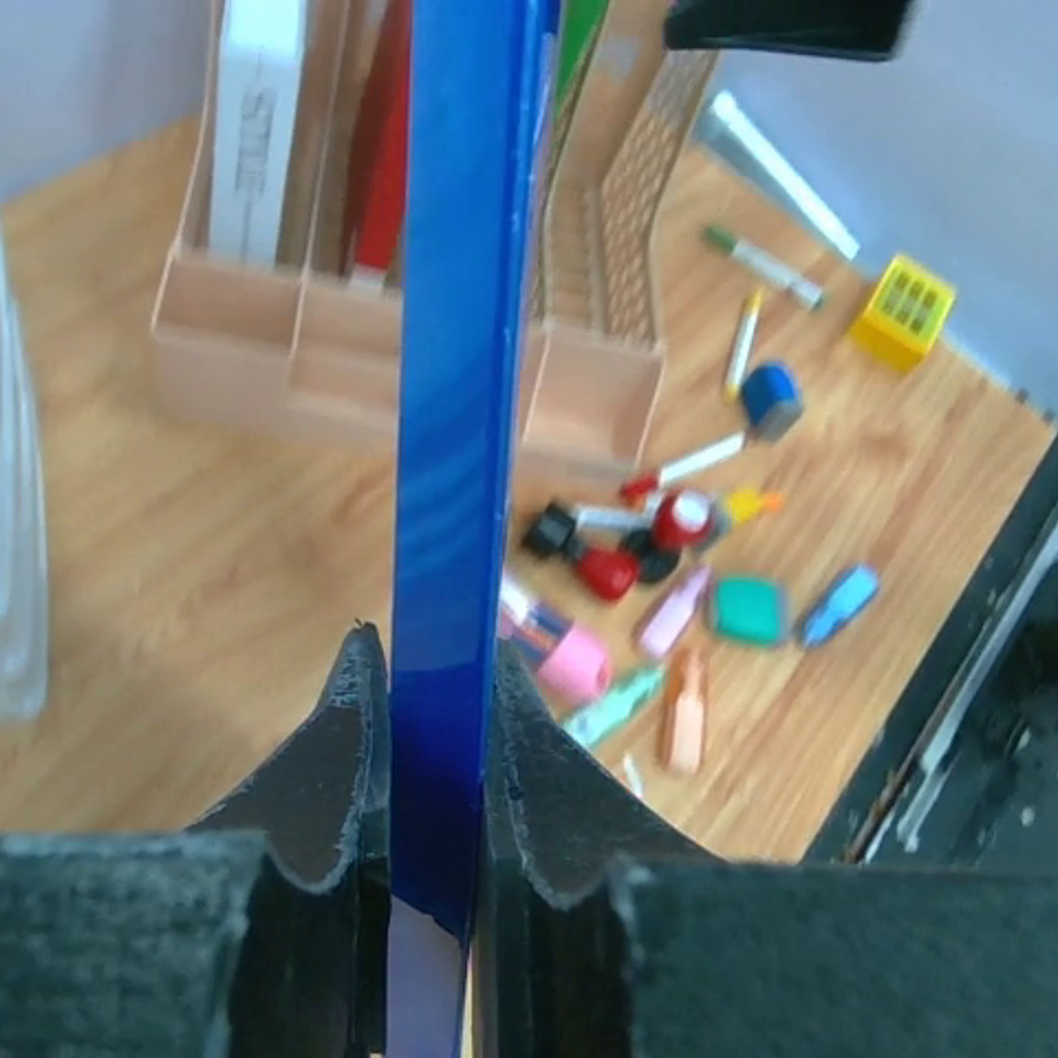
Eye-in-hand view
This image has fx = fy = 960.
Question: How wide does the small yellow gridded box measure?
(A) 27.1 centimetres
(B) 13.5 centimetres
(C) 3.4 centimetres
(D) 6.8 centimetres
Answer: (D)

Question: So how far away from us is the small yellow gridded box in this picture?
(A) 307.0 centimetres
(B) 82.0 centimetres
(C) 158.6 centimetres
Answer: (B)

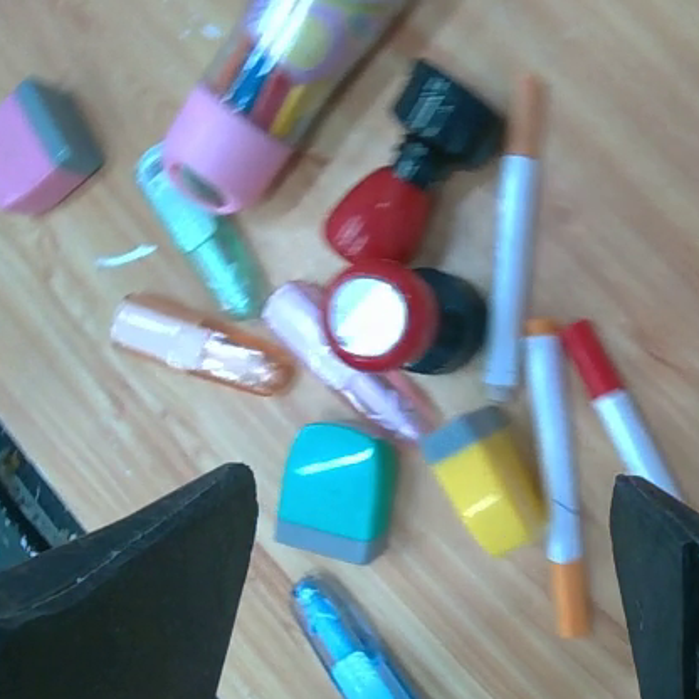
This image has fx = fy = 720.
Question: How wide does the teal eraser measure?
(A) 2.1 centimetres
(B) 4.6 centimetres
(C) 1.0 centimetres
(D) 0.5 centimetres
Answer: (B)

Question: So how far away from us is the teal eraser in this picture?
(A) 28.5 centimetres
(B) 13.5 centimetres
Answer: (A)

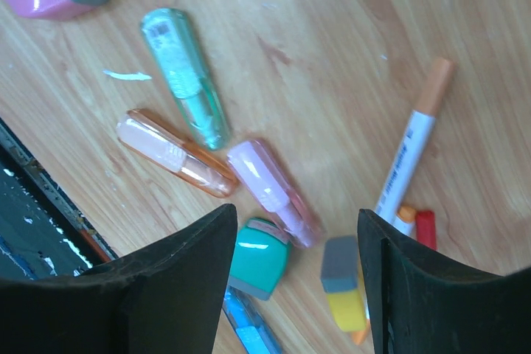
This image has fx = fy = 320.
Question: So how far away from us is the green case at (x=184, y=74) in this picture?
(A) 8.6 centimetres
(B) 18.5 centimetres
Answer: (B)

